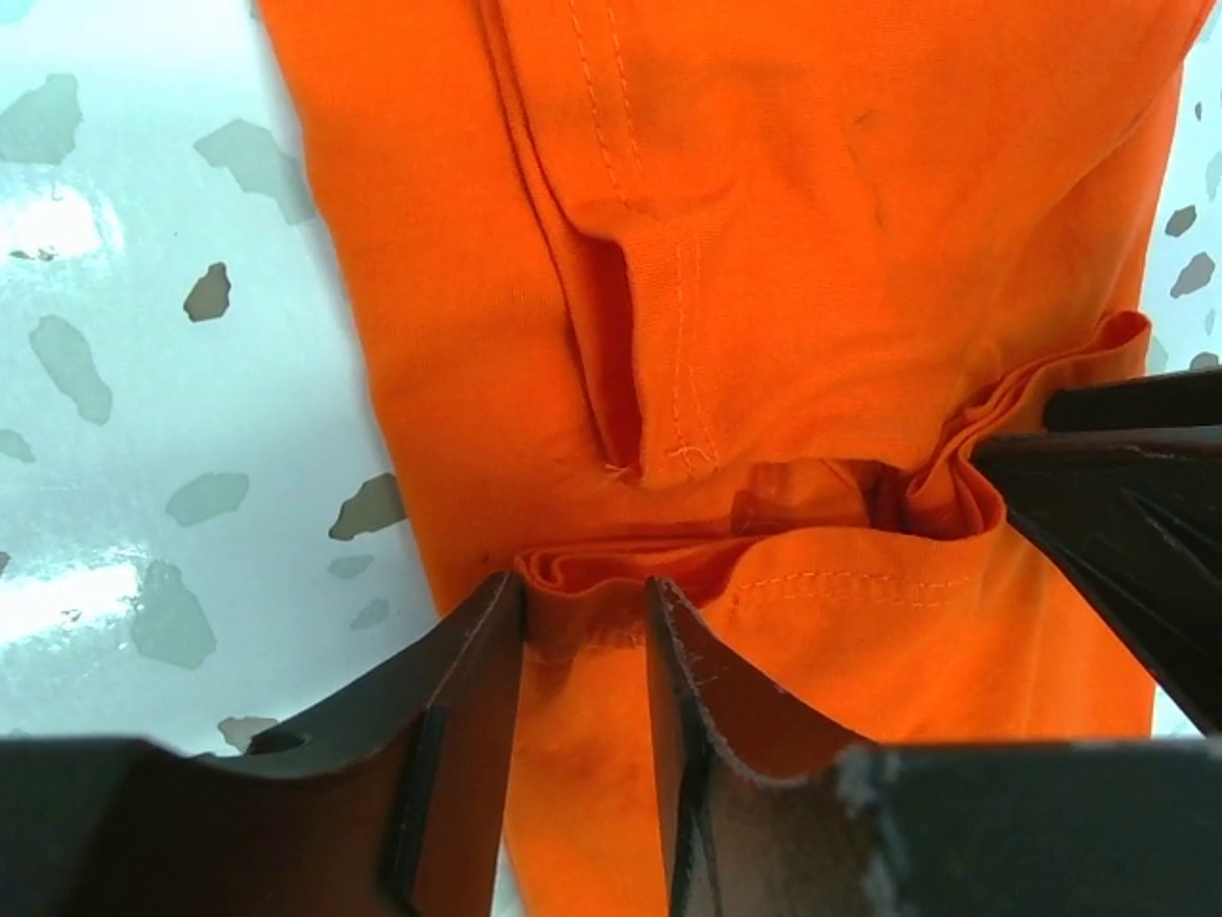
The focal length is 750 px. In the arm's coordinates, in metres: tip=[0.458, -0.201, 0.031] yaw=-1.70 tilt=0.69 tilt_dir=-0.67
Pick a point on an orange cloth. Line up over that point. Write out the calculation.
Orange cloth: pixel (707, 272)
Going straight down, the gripper lands at: (574, 579)
Offset right in the image ~ 0.026 m
Offset up in the image ~ 0.061 m
Image right, in the arm's axes = (cos(yaw), sin(yaw)) = (cos(-1.70), sin(-1.70)) = (-0.129, -0.992)
Image up, in the arm's axes = (-sin(yaw), cos(yaw)) = (0.992, -0.129)
Move = offset right * image right + offset up * image up = 0.026 * (-0.129, -0.992) + 0.061 * (0.992, -0.129) = (0.057, -0.034) m
Goal = tip + move = (0.458, -0.201) + (0.057, -0.034) = (0.515, -0.235) m
Length of the move = sqrt(0.057**2 + (-0.034)**2) = 0.066 m
Lined up before moving (within 0.02 m)? 0.066 >= 0.02, so no
